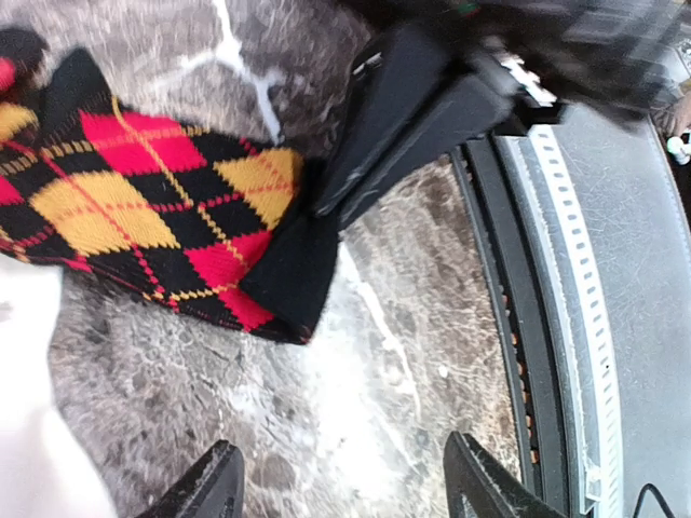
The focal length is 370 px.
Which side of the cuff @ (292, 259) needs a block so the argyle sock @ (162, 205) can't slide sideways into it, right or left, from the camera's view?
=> left
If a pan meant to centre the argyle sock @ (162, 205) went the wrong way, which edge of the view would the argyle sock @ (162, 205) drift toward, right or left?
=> left
